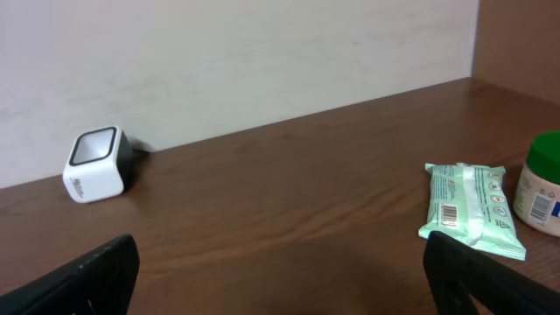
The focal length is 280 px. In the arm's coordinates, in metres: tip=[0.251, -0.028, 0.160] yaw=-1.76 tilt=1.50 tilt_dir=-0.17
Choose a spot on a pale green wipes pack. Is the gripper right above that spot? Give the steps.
Pale green wipes pack: at (470, 208)
Spot straight below the gripper: below the picture
Offset right in the picture: about 0.171 m
Offset up in the picture: about 0.166 m
Picture right, in the arm's axes = (cos(yaw), sin(yaw)) = (cos(-1.76), sin(-1.76)) = (-0.188, -0.982)
Picture up, in the arm's axes = (-sin(yaw), cos(yaw)) = (0.982, -0.188)
Move = offset right * picture right + offset up * picture up = 0.171 * (-0.188, -0.982) + 0.166 * (0.982, -0.188) = (0.131, -0.199) m
Target = tip + move = (0.251, -0.028) + (0.131, -0.199) = (0.382, -0.227) m
Distance to move = sqrt(0.131^2 + (-0.199)^2) = 0.238 m
Lined up (within 0.02 m)? 0.238 >= 0.02, so no
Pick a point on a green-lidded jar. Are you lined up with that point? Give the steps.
Green-lidded jar: at (541, 185)
Spot straight below the gripper: below the picture
Offset right in the picture: about 0.223 m
Offset up in the picture: about 0.153 m
Picture right, in the arm's axes = (cos(yaw), sin(yaw)) = (cos(-1.76), sin(-1.76)) = (-0.188, -0.982)
Picture up, in the arm's axes = (-sin(yaw), cos(yaw)) = (0.982, -0.188)
Move = offset right * picture right + offset up * picture up = 0.223 * (-0.188, -0.982) + 0.153 * (0.982, -0.188) = (0.108, -0.248) m
Target = tip + move = (0.251, -0.028) + (0.108, -0.248) = (0.359, -0.276) m
Distance to move = sqrt(0.108^2 + (-0.248)^2) = 0.270 m
Lined up (within 0.02 m)? 0.270 >= 0.02, so no
